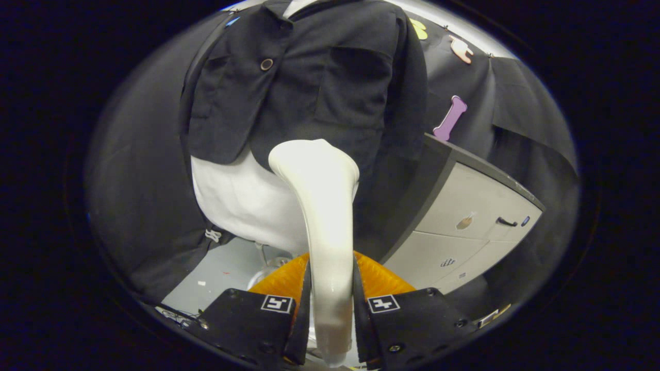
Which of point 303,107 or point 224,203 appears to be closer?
point 303,107

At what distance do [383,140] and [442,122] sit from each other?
70.6 cm

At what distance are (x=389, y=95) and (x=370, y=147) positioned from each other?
0.106 m

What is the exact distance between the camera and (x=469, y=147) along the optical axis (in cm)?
70.9

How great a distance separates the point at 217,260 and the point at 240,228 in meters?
1.048

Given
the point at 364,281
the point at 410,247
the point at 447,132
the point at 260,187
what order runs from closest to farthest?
1. the point at 364,281
2. the point at 260,187
3. the point at 410,247
4. the point at 447,132

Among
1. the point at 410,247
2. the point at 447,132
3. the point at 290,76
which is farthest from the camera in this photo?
the point at 447,132

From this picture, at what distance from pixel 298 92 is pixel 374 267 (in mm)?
245

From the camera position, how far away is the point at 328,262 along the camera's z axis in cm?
11.0

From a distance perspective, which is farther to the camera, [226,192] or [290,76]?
[226,192]

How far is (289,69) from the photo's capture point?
0.550 feet

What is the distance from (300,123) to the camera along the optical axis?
205 millimetres

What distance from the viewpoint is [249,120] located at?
0.630 ft

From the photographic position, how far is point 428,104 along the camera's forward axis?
1.951 ft

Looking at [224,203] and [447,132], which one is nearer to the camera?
[224,203]

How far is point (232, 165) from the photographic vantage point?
22.2 centimetres

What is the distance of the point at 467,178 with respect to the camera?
191 millimetres

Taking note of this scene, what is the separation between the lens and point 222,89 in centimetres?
17.1

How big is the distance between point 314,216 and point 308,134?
0.136 metres

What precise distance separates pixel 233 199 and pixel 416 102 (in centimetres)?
34.4

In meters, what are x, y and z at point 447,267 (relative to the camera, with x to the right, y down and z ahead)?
(0.283, 0.230, 0.297)

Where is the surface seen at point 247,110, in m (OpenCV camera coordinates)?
(-0.124, -0.128, 0.186)

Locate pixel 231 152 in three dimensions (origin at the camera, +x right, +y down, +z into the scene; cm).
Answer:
(-15.2, -6.0, 20.6)
